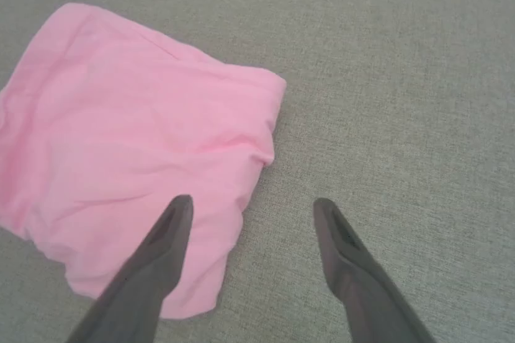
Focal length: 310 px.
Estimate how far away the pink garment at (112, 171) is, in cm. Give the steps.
Real size: about 15.7 cm
Edge pixels: (69, 282), (166, 36)
Apparent size = sqrt((166 - 69)^2 + (282 - 36)^2) = 264 px
Depth = focal length * real size / apparent size = 310 * 15.7 / 264 = 18.4 cm
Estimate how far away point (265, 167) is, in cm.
20.8
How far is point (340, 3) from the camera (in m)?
0.27
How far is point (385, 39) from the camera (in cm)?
24.5
